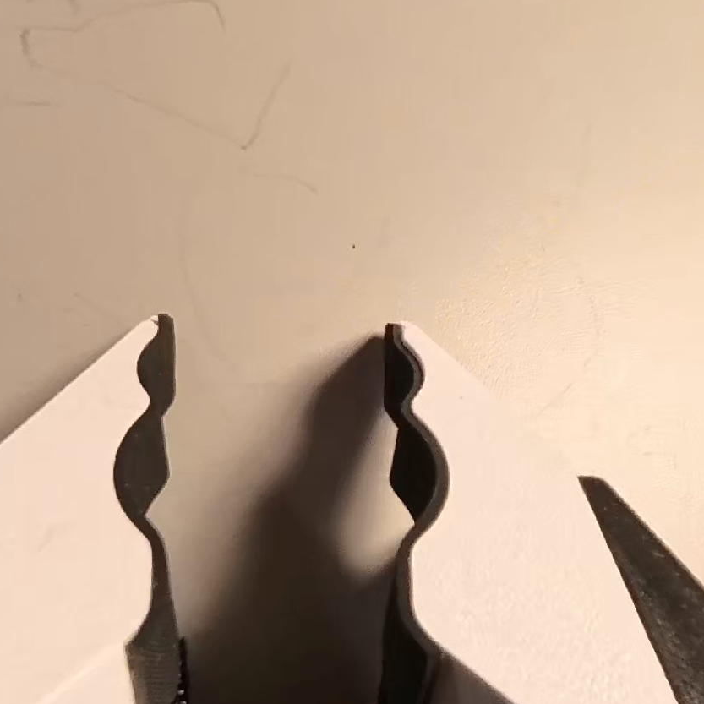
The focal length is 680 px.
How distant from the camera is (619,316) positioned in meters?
0.169

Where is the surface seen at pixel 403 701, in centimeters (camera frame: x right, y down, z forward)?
(0.5, 3.9, 7.4)

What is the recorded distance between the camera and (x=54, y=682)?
2.44 inches

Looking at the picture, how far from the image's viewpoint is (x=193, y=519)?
14.0 centimetres

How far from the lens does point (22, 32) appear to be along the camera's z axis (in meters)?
0.170

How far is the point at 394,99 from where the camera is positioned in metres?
0.179

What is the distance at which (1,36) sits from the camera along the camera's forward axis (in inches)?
6.65

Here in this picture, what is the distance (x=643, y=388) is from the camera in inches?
6.46

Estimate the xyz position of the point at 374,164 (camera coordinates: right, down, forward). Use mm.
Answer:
(4, -45, 173)

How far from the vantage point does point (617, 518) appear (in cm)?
9.2

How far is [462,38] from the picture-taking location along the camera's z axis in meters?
0.187
